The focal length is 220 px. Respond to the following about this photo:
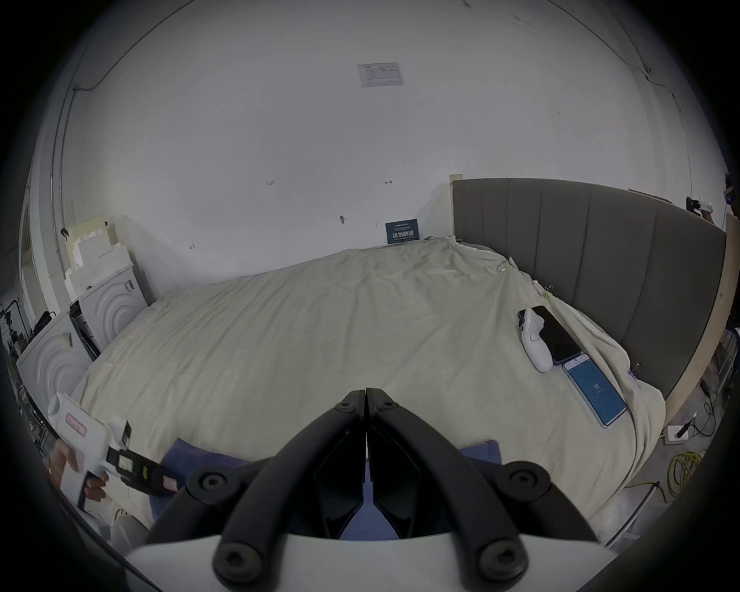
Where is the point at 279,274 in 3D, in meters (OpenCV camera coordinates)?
(-0.427, -0.103, 0.972)

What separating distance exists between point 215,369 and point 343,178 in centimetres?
99.3

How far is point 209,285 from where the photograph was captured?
110.0 cm

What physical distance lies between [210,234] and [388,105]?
122.0 cm

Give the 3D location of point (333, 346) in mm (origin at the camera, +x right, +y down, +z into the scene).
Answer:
(-78, 107, 457)

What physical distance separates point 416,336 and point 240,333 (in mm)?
482

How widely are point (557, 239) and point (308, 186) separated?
1070 mm

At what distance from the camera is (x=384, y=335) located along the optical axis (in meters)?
0.461

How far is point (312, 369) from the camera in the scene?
405 millimetres

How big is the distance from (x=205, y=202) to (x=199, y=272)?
1.500ft

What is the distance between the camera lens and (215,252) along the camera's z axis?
1.097 m

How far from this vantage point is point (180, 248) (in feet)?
3.447

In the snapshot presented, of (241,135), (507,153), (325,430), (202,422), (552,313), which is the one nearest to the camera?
(325,430)

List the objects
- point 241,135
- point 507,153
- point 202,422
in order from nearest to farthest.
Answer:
1. point 202,422
2. point 241,135
3. point 507,153

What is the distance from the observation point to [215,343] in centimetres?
51.8

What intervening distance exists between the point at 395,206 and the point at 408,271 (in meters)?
0.534

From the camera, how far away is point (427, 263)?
0.757 meters

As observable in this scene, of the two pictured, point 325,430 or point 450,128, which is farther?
point 450,128

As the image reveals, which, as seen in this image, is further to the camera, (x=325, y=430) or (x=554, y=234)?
(x=554, y=234)

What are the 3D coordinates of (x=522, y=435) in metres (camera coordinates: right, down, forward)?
(0.208, 0.190, 0.213)

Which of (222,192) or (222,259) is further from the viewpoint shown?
(222,259)

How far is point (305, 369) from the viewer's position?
40.8 cm

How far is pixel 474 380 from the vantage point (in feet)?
1.037
